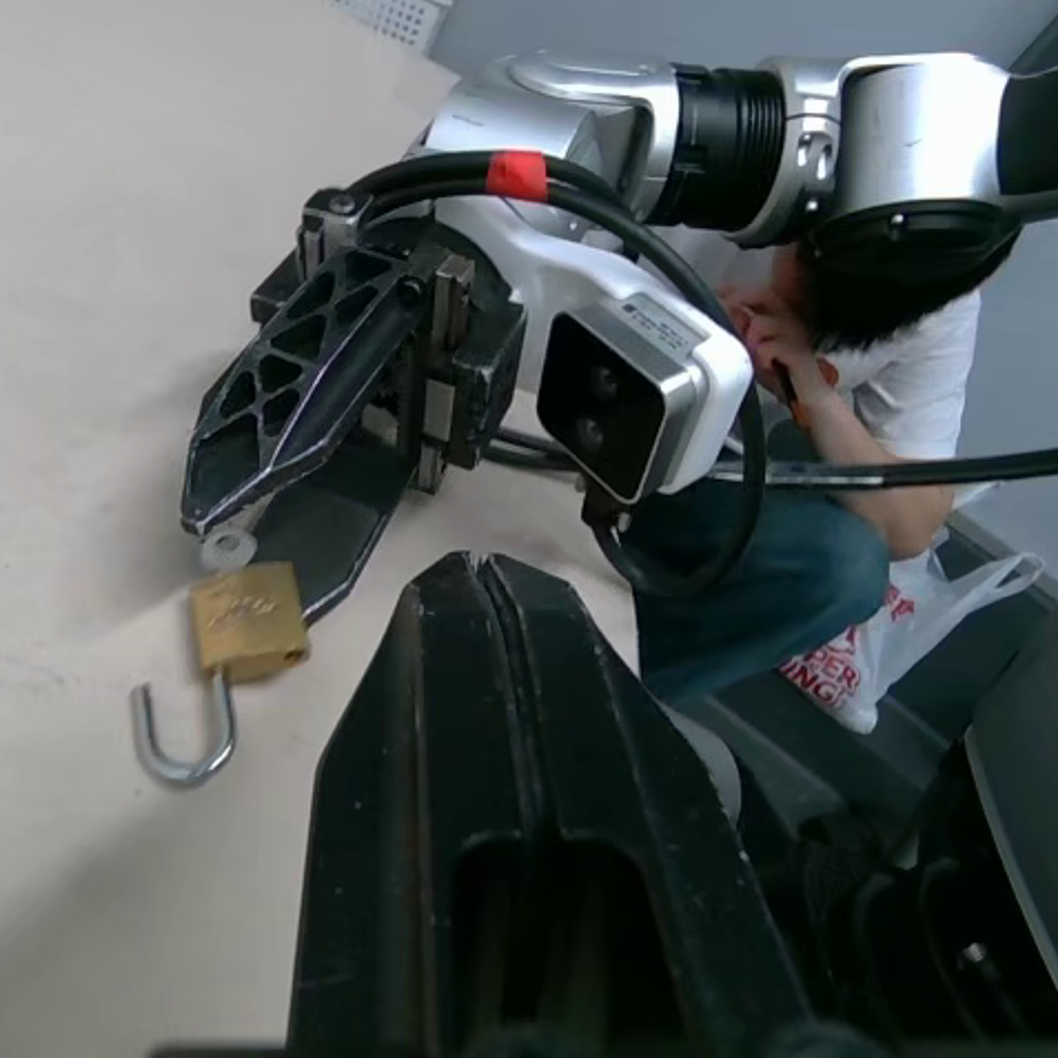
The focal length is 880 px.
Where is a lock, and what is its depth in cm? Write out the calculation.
Location: (249, 619)
Opposite edges: (196, 634), (302, 612)
Span in the image = √((302 − 196)² + (634 − 612)²) = 108 px
Actual span ≈ 2.5 cm
Depth = focal length × actual span ÷ span in the image = 880 × 2.5 ÷ 108 = 20.4 cm
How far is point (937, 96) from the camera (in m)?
0.278
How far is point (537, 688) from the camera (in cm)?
7.0
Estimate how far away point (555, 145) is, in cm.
23.8
